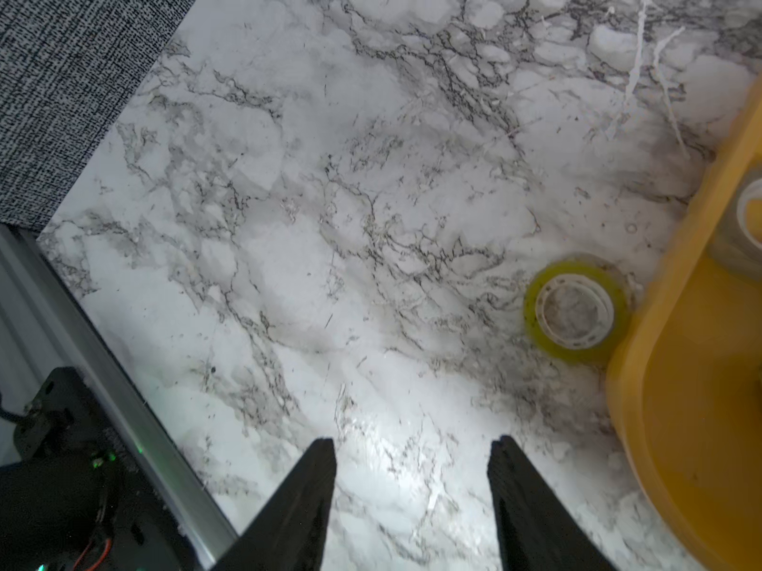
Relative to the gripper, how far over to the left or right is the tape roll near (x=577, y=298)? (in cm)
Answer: right by 8.9
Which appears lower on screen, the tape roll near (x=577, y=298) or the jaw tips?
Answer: the jaw tips
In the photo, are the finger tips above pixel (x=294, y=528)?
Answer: yes
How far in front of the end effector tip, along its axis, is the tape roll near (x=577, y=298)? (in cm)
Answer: 9.1
